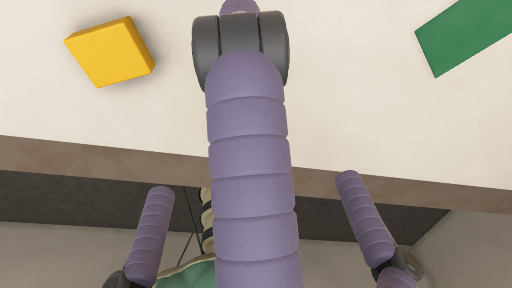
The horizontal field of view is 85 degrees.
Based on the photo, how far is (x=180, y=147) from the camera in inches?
14.23

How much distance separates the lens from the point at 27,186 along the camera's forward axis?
145.0 cm

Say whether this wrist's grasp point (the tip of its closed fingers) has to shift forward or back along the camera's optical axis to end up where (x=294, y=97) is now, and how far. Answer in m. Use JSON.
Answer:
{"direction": "forward", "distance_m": 0.190}

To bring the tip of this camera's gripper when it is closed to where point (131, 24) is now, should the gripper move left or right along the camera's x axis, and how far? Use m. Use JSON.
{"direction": "left", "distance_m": 0.110}

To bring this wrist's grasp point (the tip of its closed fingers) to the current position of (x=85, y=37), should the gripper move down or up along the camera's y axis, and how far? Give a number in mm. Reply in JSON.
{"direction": "up", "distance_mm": 93}

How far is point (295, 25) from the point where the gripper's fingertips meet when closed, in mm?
183

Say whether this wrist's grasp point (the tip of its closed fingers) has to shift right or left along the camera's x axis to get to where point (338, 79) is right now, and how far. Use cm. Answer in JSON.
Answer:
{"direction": "right", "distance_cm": 9.5}

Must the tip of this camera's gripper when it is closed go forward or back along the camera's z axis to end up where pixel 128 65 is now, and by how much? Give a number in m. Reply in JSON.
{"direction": "forward", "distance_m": 0.130}

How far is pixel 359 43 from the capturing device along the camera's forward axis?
11.23 inches

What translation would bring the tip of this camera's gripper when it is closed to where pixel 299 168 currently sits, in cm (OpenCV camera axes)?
(7.6, 4.2, 33.9)

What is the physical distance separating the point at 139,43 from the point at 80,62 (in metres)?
0.057

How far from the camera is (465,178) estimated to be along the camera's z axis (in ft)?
1.439

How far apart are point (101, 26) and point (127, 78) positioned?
0.160ft

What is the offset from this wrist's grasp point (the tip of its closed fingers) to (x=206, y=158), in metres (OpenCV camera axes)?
(-0.077, 0.023, 0.311)

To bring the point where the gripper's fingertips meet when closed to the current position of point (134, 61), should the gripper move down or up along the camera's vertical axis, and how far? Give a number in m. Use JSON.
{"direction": "up", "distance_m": 0.077}

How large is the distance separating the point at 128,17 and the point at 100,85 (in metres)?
0.072

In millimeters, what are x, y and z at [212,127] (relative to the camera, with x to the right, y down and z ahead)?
(-7, -3, 44)

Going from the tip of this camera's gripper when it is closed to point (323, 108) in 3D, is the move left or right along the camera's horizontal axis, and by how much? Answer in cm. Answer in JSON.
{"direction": "right", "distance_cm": 8.4}

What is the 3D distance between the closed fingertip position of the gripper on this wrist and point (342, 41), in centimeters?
20.4

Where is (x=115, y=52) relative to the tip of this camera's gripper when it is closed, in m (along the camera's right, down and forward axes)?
(-0.126, -0.084, 0.121)
